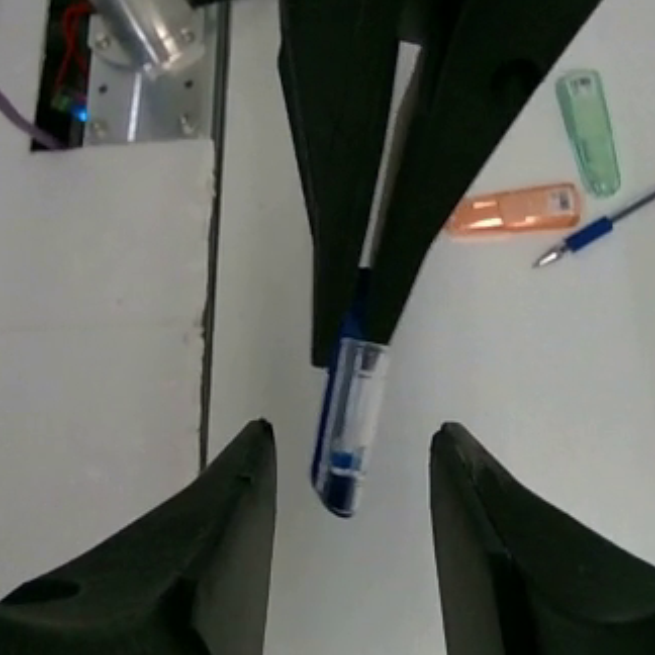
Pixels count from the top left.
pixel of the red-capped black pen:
Not in frame
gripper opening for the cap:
1.1 cm
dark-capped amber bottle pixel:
Not in frame
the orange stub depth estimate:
48.3 cm
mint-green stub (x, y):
x=583, y=130
